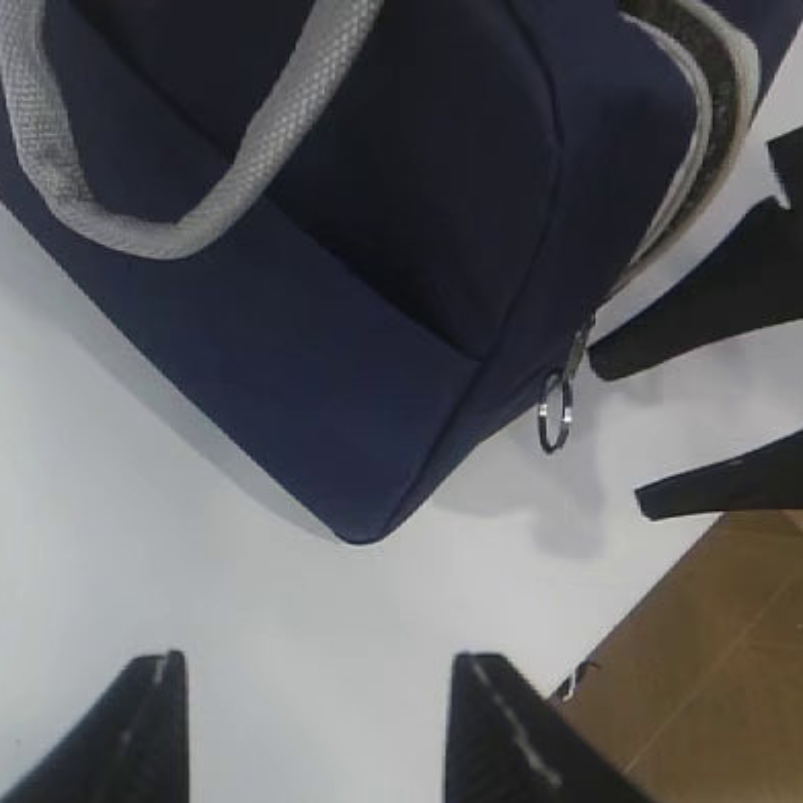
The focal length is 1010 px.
Q: how far are the fingertips from the bag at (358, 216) in meters?
0.166m.

